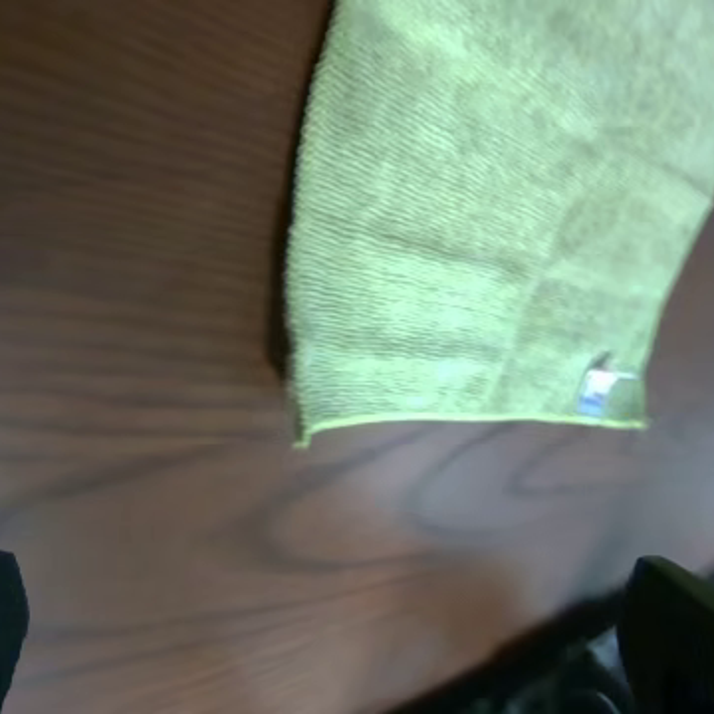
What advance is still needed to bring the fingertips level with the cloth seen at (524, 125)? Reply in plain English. The along-axis distance from the fingertips to the cloth seen at (524, 125) works out to 18.6 centimetres.
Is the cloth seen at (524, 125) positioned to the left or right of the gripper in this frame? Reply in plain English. To center on the cloth seen at (524, 125), the arm must translate right.
